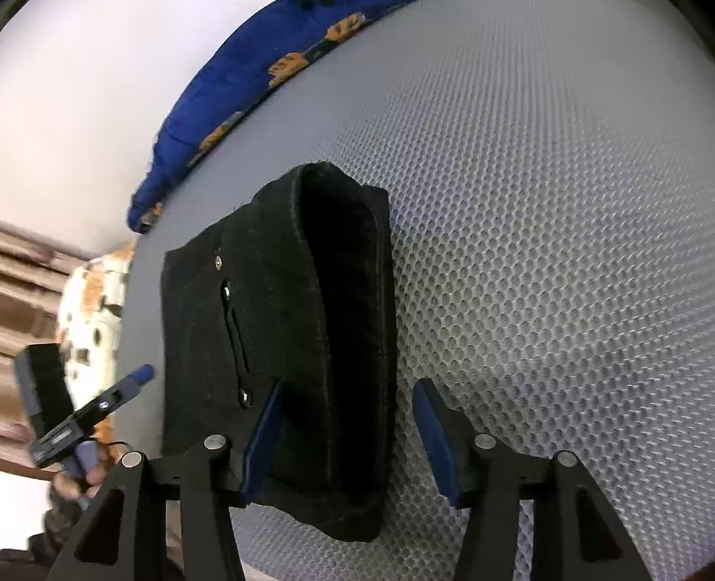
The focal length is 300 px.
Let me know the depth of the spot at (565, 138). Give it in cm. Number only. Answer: 11.4
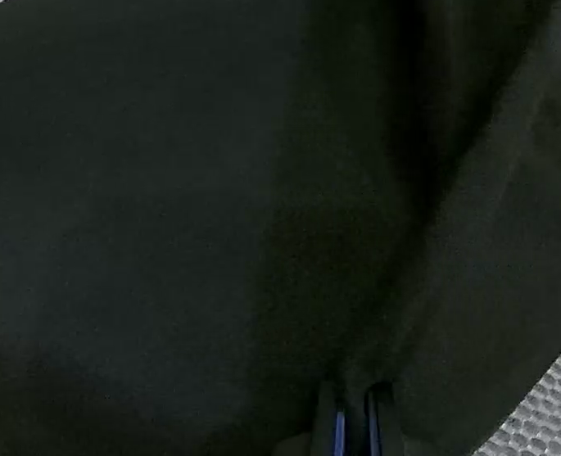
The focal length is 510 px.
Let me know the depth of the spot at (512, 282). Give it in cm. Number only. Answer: 15.2
